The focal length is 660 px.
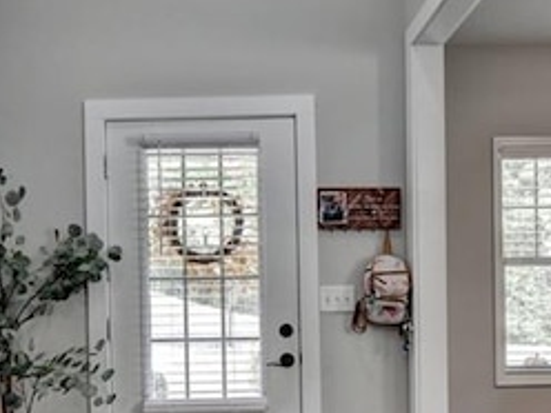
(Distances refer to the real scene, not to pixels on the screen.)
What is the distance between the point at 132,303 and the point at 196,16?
4.60 ft

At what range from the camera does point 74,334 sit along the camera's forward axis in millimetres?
3056

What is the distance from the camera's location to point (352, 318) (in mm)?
3136

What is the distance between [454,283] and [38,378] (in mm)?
2653

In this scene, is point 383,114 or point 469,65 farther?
point 469,65

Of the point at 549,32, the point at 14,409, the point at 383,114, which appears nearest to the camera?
the point at 14,409

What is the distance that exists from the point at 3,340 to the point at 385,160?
1.91 metres

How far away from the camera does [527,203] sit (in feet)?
14.3

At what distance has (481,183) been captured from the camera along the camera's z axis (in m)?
4.34

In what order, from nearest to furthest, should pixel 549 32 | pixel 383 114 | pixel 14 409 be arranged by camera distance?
pixel 14 409 < pixel 383 114 < pixel 549 32

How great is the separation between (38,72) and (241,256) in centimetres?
131

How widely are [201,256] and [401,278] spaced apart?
0.93m

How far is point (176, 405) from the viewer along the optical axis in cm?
303

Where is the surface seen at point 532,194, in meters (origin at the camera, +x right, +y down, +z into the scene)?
(1.63, -0.06, 4.38)

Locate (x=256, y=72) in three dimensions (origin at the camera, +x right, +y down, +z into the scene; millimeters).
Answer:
(-100, -625, 3220)

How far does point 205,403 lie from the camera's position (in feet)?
9.99

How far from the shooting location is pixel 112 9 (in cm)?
322

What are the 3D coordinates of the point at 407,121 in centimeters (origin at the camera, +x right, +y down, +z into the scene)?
(61, -39, 320)

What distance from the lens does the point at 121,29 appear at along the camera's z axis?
3.22 metres

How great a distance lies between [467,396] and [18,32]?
132 inches

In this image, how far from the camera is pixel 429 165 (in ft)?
10.2

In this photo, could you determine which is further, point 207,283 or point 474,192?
point 474,192

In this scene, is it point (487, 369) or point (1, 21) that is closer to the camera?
point (1, 21)
